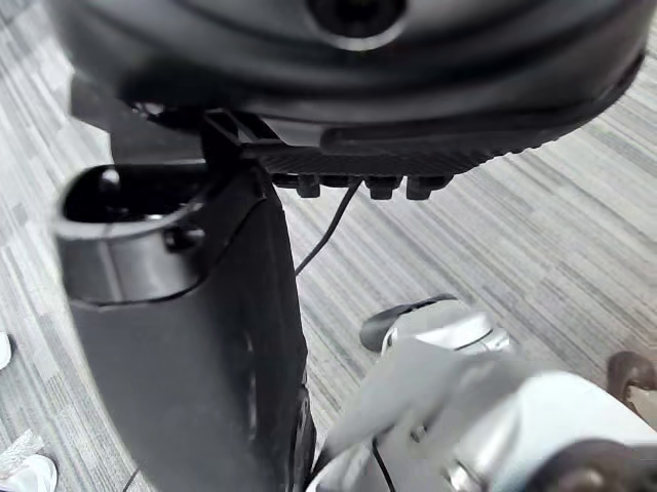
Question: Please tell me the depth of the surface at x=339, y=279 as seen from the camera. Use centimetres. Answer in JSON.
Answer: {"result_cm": 65.6}

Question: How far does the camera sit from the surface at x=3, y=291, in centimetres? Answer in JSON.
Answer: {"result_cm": 83.7}

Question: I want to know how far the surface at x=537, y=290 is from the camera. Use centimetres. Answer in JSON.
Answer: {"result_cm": 57.7}

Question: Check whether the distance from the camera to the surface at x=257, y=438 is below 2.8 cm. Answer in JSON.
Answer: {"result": false}

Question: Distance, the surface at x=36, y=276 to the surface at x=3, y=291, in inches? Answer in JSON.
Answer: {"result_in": 4.9}

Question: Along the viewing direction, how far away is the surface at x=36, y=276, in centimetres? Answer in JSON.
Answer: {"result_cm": 82.2}

